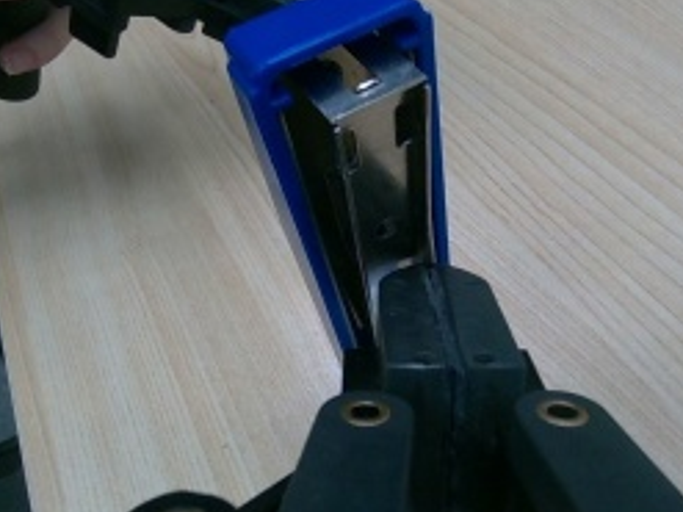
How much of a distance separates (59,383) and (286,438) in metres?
0.086

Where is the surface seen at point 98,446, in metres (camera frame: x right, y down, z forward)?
(-0.077, 0.061, 0.194)

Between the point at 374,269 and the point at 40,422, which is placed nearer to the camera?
the point at 374,269

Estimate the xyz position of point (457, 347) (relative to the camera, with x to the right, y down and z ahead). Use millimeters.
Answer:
(15, 12, 79)

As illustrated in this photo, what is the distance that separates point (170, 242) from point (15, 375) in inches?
2.88

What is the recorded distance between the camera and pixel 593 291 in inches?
7.87

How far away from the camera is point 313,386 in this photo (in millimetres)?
194

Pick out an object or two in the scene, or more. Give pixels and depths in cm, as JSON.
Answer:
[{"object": "blue stapler", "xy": [338, 40], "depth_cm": 7.9}]

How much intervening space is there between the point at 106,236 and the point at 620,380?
0.204 m

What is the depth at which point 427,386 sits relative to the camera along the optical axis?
7.5 centimetres

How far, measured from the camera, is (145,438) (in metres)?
0.193

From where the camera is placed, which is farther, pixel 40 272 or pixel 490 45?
pixel 490 45

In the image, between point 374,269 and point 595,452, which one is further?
point 374,269

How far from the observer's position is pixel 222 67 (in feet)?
1.070

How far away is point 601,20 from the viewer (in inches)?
11.85

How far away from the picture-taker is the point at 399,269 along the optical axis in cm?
9.7

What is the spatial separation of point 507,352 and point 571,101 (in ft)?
0.725

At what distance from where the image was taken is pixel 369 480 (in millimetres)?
58
